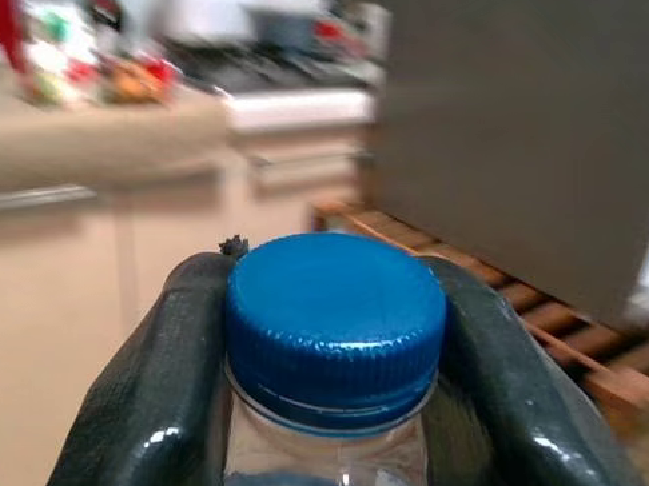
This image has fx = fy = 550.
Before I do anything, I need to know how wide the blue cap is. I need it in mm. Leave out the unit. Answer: 27
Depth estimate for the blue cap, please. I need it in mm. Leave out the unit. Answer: 68
